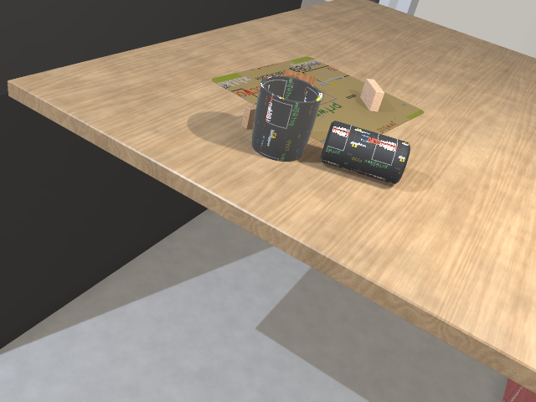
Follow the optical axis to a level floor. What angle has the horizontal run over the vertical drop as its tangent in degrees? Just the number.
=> 56
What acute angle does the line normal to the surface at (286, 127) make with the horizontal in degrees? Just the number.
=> 2
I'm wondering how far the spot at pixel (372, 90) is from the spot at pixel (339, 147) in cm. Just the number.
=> 29.4
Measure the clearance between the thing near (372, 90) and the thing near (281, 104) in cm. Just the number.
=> 23.5
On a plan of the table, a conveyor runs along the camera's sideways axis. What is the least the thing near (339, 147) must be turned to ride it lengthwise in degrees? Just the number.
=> 14
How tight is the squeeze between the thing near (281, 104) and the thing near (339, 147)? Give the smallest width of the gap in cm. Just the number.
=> 2.4
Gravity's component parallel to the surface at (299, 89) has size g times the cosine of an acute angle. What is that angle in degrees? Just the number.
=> 0
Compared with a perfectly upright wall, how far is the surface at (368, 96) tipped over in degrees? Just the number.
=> 0
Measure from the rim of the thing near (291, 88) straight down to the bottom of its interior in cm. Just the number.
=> 9.6
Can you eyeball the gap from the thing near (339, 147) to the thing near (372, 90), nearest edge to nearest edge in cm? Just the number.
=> 21.1
